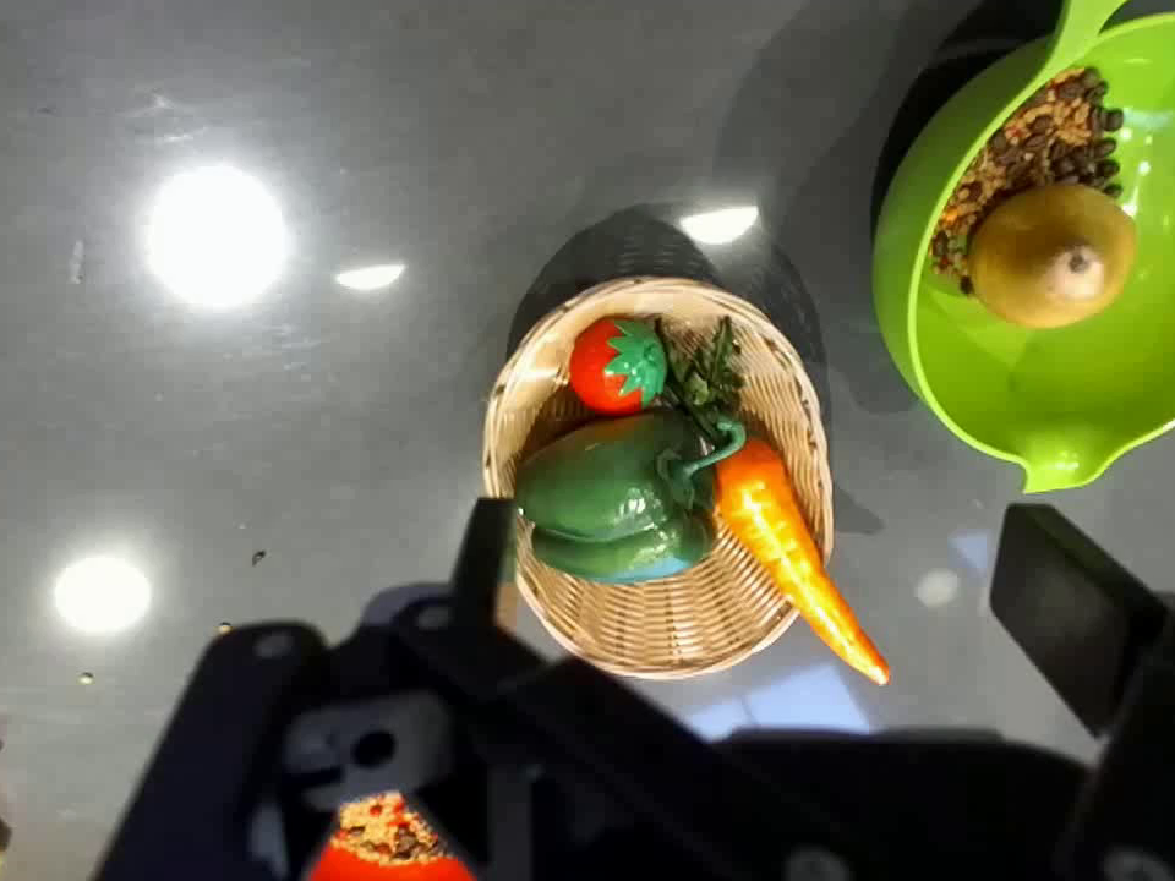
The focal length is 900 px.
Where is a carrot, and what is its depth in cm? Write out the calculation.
Location: (760, 509)
Edge pixels: (734, 454), (838, 655)
Size in the image = sqrt((838 - 734)**2 + (655 - 454)**2) = 226 px
Actual size ~ 11.8 cm
Depth = focal length * actual size / size in the image = 900 * 11.8 / 226 = 47.0 cm
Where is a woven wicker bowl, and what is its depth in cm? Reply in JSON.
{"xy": [668, 628], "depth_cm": 49.7}
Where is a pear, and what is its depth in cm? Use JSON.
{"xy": [1054, 242], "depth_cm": 36.8}
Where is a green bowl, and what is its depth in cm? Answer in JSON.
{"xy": [1054, 399], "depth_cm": 45.3}
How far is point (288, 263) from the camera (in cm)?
40.0
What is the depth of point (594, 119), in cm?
39.6
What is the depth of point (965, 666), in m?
0.62
